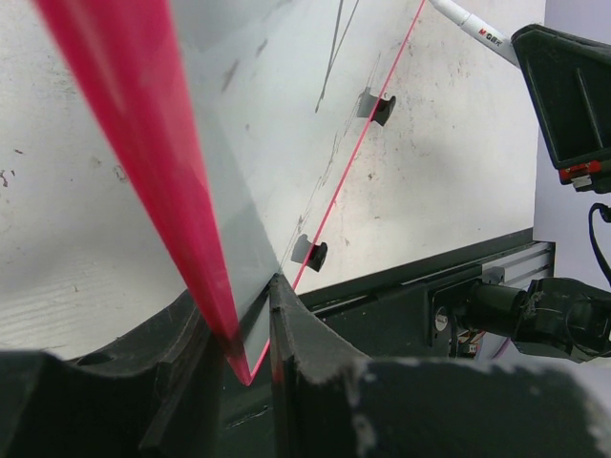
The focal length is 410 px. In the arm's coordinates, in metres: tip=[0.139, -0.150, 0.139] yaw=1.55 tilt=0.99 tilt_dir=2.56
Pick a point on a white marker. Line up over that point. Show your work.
White marker: at (470, 23)
Spot straight below the gripper: (114, 243)
Offset right in the picture ≈ 0.174 m
Offset up in the picture ≈ 0.136 m
Picture right, in the arm's axes = (cos(yaw), sin(yaw)) = (cos(1.55), sin(1.55)) = (0.021, 1.000)
Picture up, in the arm's axes = (-sin(yaw), cos(yaw)) = (-1.000, 0.021)
Move = offset right × picture right + offset up × picture up = 0.174 × (0.021, 1.000) + 0.136 × (-1.000, 0.021) = (-0.132, 0.177) m
Goal = tip + move = (0.139, -0.150) + (-0.132, 0.177) = (0.007, 0.027) m
Length of the move = √((-0.132)² + 0.177²) = 0.221 m
Lined up before moving (within 0.02 m)? 0.221 ≥ 0.02, so no
